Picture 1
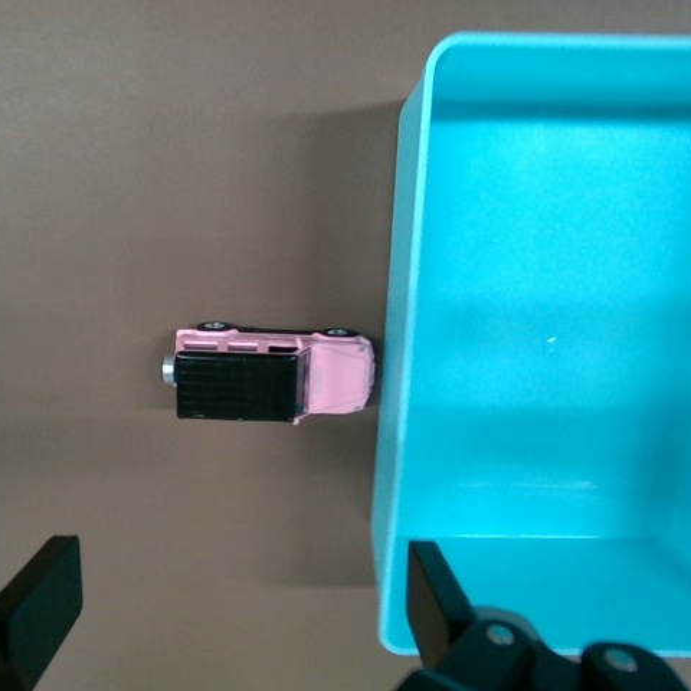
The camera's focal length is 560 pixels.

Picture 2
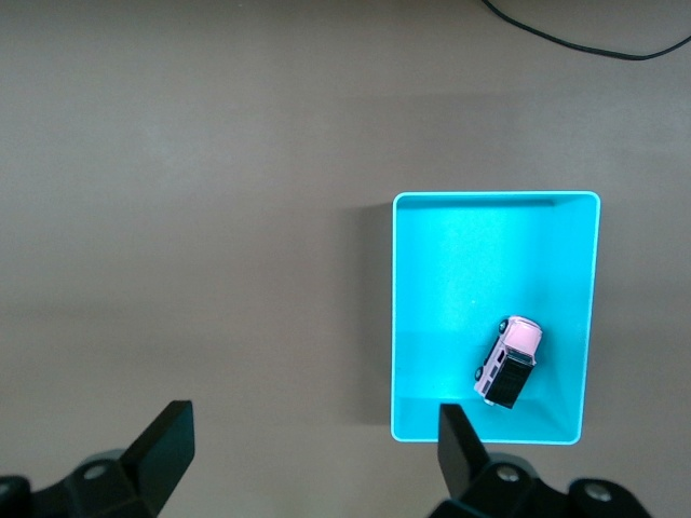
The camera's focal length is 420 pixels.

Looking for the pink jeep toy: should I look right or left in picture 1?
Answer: Left.
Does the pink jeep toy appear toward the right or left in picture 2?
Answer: Right.
